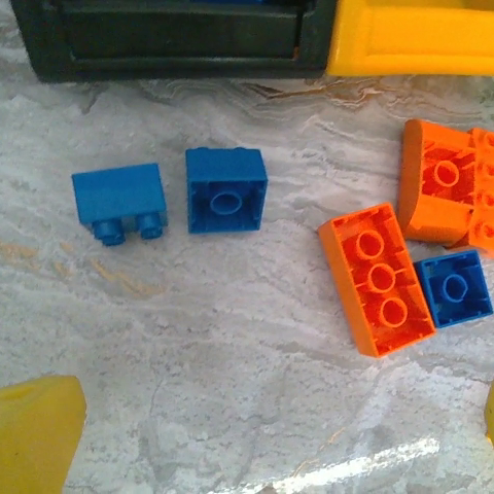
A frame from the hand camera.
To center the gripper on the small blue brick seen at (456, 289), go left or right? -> right
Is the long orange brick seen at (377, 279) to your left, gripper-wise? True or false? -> false
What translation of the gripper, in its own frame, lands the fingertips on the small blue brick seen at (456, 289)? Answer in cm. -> right: 8.2 / down: 2.9 / forward: 9.6
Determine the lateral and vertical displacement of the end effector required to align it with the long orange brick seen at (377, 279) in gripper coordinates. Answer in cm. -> right: 4.3 / down: 2.2
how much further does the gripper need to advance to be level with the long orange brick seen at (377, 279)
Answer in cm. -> 9.3
